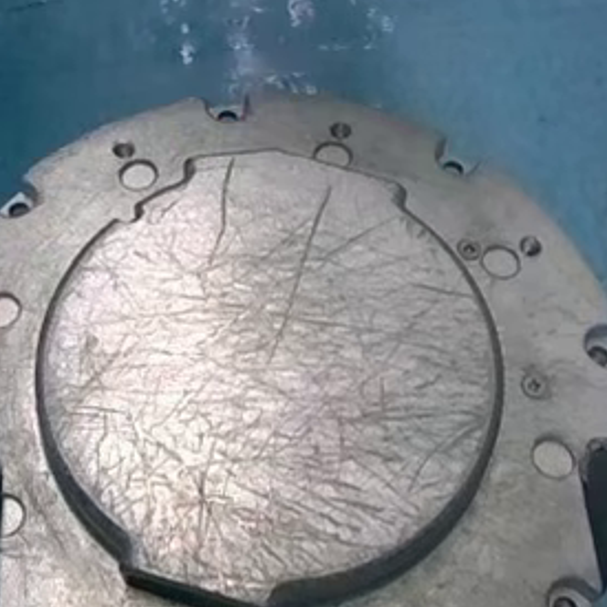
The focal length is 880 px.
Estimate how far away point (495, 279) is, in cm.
11.2
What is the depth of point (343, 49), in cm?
18.7
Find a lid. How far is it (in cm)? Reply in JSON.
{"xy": [261, 413], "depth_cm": 10.0}
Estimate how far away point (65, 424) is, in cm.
10.2
